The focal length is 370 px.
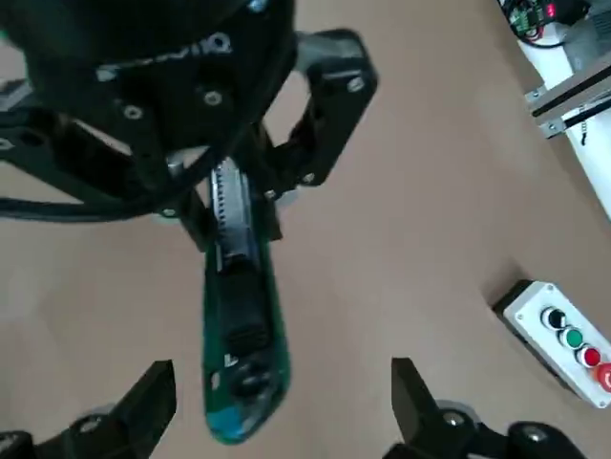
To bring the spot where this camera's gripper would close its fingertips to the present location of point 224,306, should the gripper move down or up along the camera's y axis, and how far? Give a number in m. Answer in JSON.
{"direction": "up", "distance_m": 0.023}

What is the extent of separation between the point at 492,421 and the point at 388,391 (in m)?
0.163

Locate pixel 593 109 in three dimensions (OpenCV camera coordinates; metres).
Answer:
(0.449, -0.191, 0.575)

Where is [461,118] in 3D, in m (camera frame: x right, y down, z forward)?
(0.241, -0.176, 0.572)

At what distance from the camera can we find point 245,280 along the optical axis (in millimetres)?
164

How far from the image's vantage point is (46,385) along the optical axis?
554 mm

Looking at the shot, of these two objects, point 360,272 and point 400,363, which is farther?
point 360,272

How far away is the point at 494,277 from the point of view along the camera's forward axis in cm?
56.2

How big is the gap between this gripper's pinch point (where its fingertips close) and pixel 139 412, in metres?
0.062

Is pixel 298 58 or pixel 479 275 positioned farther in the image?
pixel 479 275

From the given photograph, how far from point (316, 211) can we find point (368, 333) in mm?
199

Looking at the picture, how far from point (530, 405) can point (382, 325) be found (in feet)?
0.833

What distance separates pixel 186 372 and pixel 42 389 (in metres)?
0.219

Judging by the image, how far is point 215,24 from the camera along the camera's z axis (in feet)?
0.330

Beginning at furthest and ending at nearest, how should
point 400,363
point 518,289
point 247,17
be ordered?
1. point 518,289
2. point 400,363
3. point 247,17

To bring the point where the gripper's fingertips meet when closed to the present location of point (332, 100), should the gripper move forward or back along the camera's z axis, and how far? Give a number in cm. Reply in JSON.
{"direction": "back", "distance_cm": 1.8}

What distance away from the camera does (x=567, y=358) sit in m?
0.491

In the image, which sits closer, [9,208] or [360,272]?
[9,208]

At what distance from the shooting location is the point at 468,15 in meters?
0.580

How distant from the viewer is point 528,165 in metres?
0.570

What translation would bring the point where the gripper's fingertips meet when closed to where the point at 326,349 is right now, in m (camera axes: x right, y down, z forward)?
(0.038, 0.124, 0.401)

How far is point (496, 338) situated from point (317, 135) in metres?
0.534

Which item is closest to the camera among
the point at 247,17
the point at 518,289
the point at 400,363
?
the point at 247,17

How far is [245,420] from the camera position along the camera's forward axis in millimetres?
134

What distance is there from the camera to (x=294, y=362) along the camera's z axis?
0.556 m

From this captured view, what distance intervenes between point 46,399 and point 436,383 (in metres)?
0.589

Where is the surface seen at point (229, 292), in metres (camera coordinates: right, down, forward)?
(-0.033, 0.026, 0.160)
